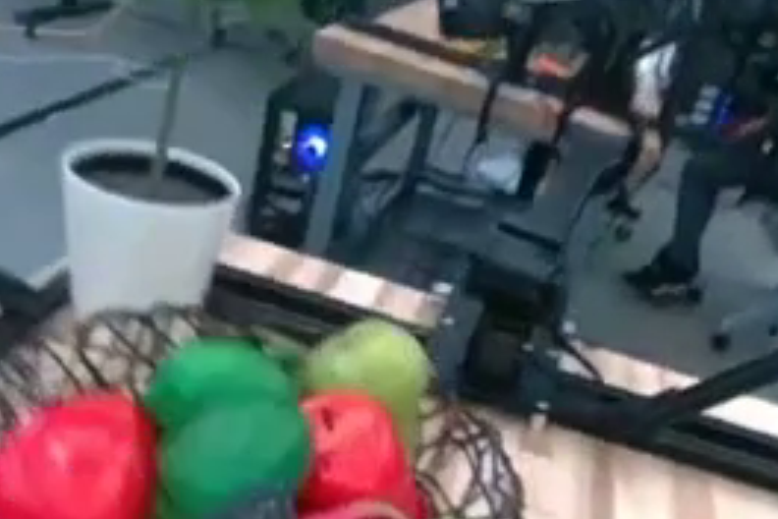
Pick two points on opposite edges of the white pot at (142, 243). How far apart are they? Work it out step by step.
Physical span ~ 12.3 cm
Opposite edges: (65, 228), (230, 219)
Span in the image = sqrt((230 - 65)**2 + (228 - 219)**2) = 165 px
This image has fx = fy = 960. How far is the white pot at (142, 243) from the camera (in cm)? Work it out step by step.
Distance from the camera = focal length * physical span / span in the image = 960 * 12.3 / 165 = 71.6 cm
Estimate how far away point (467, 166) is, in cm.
332.4
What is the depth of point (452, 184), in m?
3.322
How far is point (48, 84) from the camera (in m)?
3.944
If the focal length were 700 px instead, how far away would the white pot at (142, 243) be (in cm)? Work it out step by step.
Distance from the camera = focal length * physical span / span in the image = 700 * 12.3 / 165 = 52.2 cm
